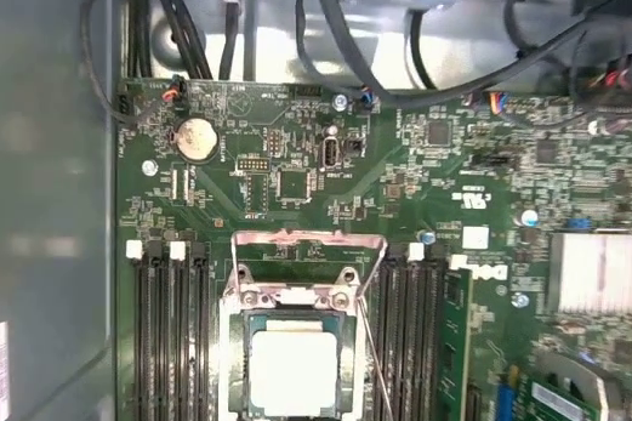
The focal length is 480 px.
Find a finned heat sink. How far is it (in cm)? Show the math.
Position in the image: (598, 272)
Edge pixels: (595, 312), (597, 233)
Size in the image = √((597 - 595)² + (312 - 233)²) = 79 px
Real size ≈ 4.2 cm
Depth = focal length × real size / size in the image = 480 × 4.2 / 79 = 25.5 cm
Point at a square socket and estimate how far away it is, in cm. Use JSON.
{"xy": [235, 358], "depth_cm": 25.0}
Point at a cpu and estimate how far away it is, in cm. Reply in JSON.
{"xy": [292, 370], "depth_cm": 24.6}
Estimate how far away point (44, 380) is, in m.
0.172
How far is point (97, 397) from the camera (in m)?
0.228
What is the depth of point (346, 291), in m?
0.249
